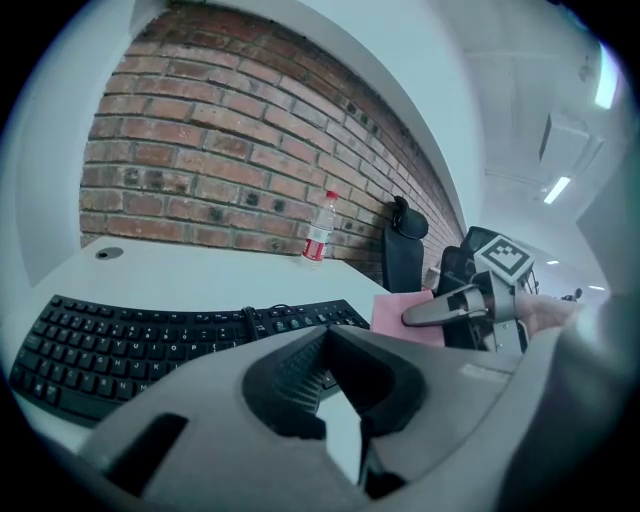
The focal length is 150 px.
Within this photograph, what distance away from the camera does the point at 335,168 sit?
1.550 feet

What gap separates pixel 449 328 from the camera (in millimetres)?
156

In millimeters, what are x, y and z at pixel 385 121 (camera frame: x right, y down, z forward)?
(262, -572, 495)

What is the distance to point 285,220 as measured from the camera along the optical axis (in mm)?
449

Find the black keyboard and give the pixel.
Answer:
(151, 335)

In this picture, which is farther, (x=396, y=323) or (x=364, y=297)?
(x=364, y=297)

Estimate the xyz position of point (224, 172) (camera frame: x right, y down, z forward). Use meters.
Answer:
(-0.247, -0.206, 0.309)

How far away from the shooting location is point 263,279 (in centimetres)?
30.8

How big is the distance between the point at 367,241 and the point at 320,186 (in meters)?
0.355

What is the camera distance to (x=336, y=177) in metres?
0.487

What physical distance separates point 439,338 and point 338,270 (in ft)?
1.220

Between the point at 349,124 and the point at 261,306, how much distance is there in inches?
23.98

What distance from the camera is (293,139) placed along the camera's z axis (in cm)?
36.6

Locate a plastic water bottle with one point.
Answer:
(317, 229)

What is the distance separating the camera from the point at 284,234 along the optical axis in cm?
46.5

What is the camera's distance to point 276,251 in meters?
0.471

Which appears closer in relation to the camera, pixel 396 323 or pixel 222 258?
pixel 396 323

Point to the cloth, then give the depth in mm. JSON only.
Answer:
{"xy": [399, 313], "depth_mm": 196}

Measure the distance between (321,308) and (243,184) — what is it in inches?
14.09

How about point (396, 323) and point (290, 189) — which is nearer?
point (396, 323)
